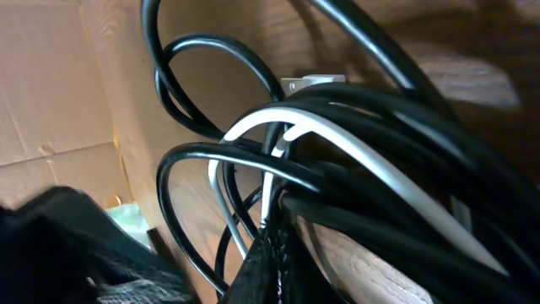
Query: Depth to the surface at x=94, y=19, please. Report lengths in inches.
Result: Around 21.9 inches
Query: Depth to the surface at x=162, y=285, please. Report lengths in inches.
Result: Around 4.9 inches
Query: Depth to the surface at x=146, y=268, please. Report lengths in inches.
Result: Around 4.8 inches
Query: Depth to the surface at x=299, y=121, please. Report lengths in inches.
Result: Around 2.8 inches
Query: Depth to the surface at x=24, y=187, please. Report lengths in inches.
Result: Around 29.3 inches
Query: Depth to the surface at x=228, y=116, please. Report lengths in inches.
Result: Around 6.3 inches
